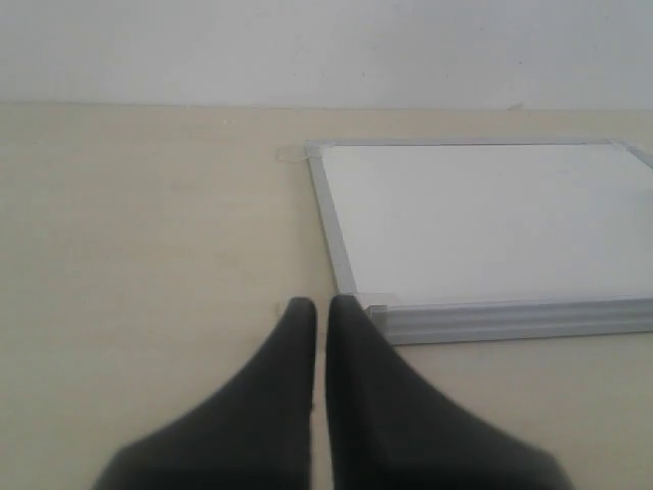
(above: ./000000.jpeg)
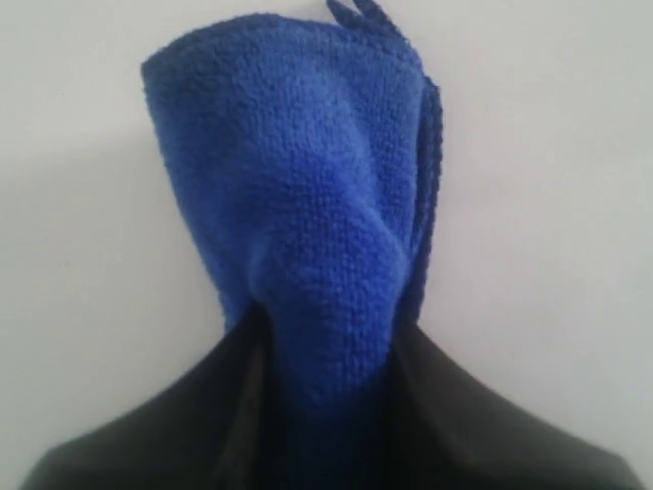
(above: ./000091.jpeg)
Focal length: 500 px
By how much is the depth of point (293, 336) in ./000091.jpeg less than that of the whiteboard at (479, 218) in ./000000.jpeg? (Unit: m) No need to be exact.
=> 0.38 m
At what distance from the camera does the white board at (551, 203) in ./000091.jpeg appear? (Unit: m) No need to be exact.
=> 0.15 m
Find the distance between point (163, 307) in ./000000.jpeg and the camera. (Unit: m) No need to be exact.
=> 0.36 m
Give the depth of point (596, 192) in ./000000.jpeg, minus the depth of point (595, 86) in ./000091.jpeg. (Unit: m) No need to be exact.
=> 0.38 m
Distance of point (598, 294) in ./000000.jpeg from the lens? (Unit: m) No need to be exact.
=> 0.40 m
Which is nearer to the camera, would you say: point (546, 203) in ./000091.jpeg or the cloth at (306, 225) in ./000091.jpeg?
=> The cloth at (306, 225) in ./000091.jpeg
